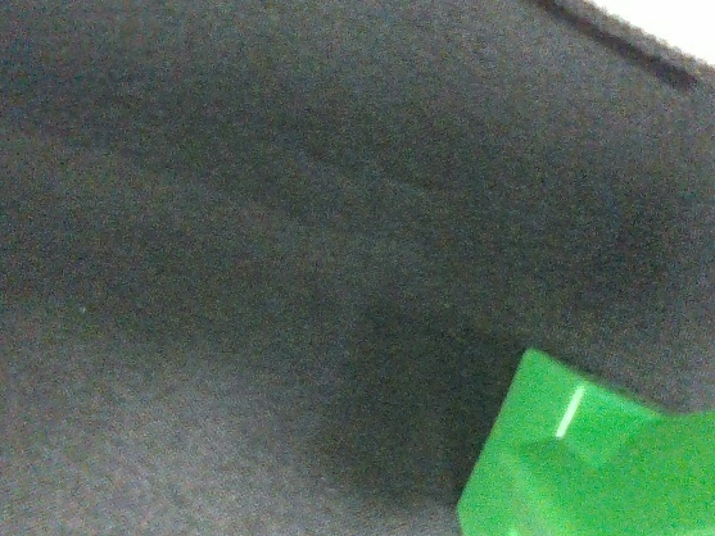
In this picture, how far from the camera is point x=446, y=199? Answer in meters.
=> 0.134
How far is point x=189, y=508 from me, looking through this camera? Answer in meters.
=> 0.136
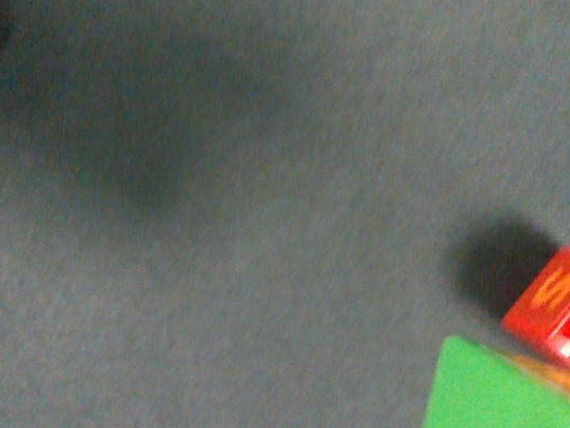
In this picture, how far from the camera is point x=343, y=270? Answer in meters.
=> 0.220
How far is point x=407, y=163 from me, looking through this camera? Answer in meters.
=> 0.220
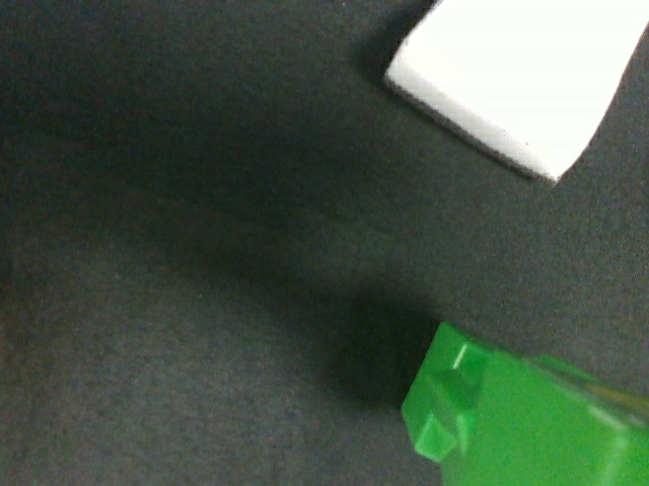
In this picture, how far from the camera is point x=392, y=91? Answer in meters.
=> 0.191
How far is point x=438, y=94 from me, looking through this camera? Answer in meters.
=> 0.177
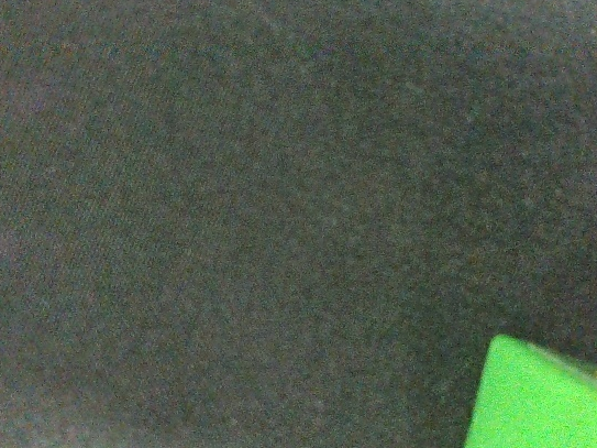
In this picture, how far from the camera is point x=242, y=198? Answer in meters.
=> 0.087
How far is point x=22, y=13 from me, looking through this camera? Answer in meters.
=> 0.088
